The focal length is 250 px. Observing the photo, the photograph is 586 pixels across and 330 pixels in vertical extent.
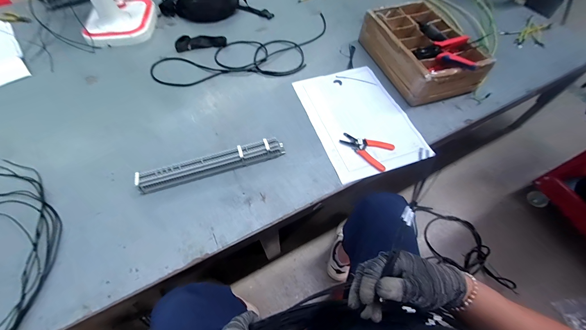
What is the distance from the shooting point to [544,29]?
1.294 m

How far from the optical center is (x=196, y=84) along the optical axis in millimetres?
890

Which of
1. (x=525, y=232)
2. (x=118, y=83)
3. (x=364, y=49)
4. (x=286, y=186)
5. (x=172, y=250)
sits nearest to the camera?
(x=172, y=250)

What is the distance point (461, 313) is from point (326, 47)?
3.172 ft

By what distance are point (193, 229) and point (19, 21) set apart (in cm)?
131.6

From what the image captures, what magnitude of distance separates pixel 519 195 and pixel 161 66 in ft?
5.442

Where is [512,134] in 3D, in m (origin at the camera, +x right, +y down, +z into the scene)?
(1.188, -0.168, 1.358)

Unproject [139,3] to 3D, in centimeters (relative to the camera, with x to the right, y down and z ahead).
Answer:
(-66.6, -69.9, 108.8)

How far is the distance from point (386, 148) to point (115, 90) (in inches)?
36.80

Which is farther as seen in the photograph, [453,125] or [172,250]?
[453,125]

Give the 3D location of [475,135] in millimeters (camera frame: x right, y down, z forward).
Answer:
(960, -156, 1315)

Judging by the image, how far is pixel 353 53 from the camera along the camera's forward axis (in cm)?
101.8

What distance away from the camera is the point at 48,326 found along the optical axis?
0.497m

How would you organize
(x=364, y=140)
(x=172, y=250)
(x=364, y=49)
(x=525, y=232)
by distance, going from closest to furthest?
1. (x=172, y=250)
2. (x=364, y=140)
3. (x=364, y=49)
4. (x=525, y=232)

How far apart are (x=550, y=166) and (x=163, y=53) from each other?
2.147m

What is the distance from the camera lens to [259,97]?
0.858m

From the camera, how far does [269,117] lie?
31.77 inches

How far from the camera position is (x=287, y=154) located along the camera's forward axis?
72.5 centimetres

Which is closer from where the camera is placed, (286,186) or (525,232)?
(286,186)

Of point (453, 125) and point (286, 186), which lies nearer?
point (286, 186)

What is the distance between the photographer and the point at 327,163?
0.718 m

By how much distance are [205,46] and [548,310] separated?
169.5 centimetres

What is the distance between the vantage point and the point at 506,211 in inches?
47.21
